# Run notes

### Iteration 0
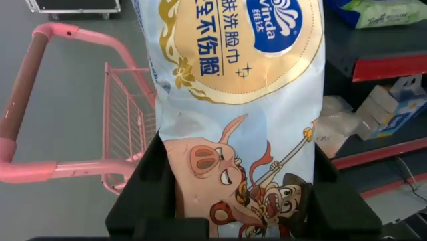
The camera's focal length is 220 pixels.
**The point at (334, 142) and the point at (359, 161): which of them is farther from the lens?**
point at (359, 161)

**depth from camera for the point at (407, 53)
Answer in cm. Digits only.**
43.8

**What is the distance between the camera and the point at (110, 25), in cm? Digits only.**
219.3


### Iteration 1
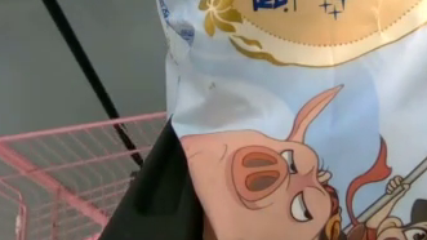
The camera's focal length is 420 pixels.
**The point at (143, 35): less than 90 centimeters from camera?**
no


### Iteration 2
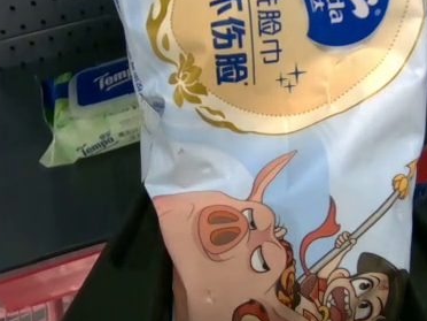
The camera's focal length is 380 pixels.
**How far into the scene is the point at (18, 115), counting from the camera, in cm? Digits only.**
47.6

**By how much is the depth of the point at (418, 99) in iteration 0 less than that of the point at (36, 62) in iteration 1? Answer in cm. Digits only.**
129.8


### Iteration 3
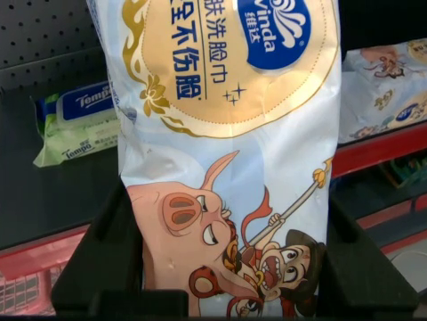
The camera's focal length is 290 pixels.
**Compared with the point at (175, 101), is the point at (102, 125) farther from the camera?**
yes

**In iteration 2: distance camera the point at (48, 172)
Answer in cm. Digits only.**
41.6


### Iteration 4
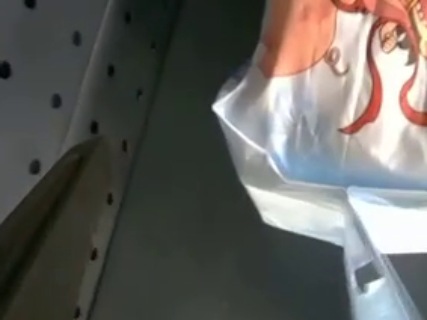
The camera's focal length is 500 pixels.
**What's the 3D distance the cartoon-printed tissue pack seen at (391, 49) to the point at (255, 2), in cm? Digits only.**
16.1

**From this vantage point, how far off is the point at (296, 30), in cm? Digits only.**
10.9

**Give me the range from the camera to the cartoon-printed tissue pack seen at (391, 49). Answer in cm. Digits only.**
10.2

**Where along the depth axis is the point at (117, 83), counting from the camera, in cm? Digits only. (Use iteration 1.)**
189.2

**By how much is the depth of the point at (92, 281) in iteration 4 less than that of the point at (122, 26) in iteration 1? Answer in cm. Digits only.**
190.4

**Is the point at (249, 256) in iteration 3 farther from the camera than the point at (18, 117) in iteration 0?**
no

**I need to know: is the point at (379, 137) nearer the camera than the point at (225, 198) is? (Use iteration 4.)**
yes

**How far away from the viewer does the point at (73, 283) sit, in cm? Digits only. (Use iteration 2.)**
37.0

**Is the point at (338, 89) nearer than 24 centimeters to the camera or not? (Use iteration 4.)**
yes

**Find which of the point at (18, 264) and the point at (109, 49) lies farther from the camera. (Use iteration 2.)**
point at (109, 49)

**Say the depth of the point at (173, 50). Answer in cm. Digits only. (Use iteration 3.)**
8.3

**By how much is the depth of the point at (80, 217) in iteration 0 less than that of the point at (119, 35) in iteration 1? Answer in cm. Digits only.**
101.0

